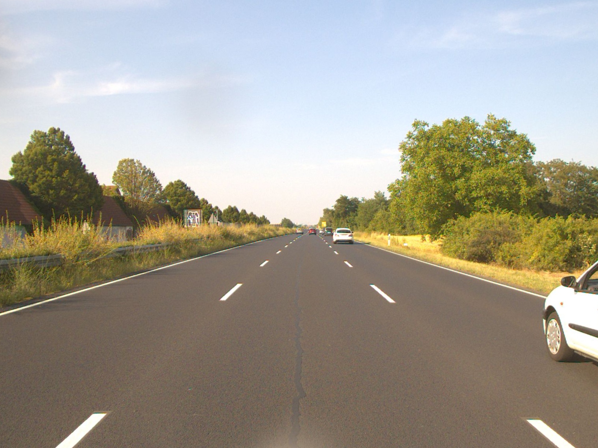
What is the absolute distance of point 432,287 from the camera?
1589 cm

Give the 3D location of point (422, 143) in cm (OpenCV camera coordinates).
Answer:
(828, -517, 4235)

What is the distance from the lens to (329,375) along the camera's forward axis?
6.61 metres

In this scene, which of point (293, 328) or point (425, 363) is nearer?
point (425, 363)

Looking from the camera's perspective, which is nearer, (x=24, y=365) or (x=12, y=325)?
(x=24, y=365)

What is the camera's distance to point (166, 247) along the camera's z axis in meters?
31.4

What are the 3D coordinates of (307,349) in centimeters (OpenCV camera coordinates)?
(10, 149, 790)

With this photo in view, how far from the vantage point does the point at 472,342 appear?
847 cm

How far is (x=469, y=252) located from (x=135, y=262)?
16.8 m

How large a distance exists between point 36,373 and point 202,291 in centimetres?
837

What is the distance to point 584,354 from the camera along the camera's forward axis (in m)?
6.70

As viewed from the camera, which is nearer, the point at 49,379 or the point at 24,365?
the point at 49,379

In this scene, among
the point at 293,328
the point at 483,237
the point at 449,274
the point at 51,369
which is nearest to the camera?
the point at 51,369

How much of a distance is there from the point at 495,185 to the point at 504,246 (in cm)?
986

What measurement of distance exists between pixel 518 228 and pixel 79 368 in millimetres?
30191

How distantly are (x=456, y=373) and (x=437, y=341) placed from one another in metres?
1.83

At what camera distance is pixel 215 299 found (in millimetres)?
13442

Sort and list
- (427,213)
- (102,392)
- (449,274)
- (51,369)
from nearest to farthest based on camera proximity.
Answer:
1. (102,392)
2. (51,369)
3. (449,274)
4. (427,213)

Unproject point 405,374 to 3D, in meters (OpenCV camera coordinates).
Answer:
(1.10, 1.48, 6.50)

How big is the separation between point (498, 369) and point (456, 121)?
3762cm

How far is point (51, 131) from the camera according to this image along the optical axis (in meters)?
66.1

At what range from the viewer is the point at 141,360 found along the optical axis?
7.22 m

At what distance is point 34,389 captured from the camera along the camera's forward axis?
19.6ft
